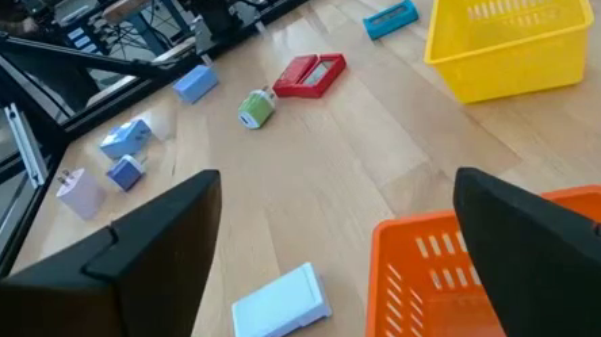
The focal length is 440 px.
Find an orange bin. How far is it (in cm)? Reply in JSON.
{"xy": [431, 314], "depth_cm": 24.4}
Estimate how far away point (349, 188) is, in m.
0.35
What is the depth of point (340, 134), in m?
0.42
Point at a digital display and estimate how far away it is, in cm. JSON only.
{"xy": [320, 71], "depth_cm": 50.7}
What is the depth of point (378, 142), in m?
0.38
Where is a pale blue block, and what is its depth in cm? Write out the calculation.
Position in the image: (286, 305)
Opposite edges: (235, 333), (322, 286)
Apparent size = √((322 − 235)² + (333 − 286)²) = 99 px
Actual size ≈ 6.3 cm
Distance from the camera = focal length × actual size ÷ apparent size = 440 × 6.3 ÷ 99 = 28.0 cm
